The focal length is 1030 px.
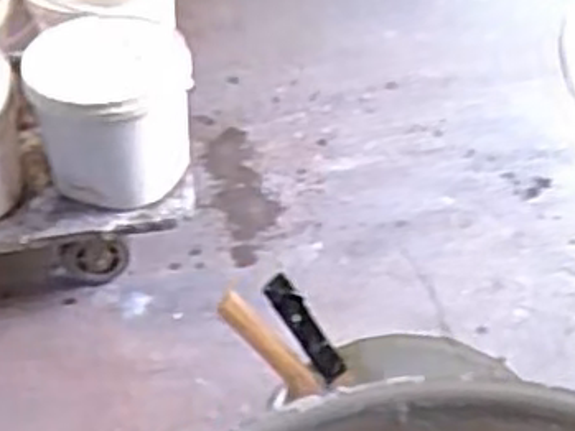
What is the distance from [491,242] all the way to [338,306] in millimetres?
316

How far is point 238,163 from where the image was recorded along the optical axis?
7.165 feet

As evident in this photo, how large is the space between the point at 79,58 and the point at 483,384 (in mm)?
1167

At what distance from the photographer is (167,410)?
1685 mm

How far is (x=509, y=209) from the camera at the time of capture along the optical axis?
2.008 m

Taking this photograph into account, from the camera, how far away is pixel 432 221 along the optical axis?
6.579ft

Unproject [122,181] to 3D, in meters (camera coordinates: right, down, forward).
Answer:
(-0.281, -0.057, 1.755)

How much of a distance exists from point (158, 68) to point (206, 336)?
0.472 m

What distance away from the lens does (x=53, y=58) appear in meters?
1.719

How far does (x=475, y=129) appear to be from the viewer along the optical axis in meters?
2.225

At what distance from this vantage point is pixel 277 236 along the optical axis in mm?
2020

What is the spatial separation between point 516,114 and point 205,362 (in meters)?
0.904

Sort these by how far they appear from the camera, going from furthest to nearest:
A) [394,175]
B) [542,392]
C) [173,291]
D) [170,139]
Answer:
[394,175] → [173,291] → [170,139] → [542,392]

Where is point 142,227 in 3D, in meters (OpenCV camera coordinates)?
(-0.251, 0.021, 1.781)

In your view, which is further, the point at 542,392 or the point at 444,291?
the point at 444,291

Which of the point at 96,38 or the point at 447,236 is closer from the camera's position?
the point at 96,38

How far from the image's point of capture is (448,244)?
6.470ft

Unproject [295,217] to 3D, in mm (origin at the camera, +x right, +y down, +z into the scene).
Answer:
(16, 5, 2029)

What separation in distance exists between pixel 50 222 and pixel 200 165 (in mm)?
471

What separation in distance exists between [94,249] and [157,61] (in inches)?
14.16

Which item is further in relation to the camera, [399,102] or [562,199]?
[399,102]

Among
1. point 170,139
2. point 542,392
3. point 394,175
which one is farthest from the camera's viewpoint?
point 394,175

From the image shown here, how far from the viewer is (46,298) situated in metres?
1.928
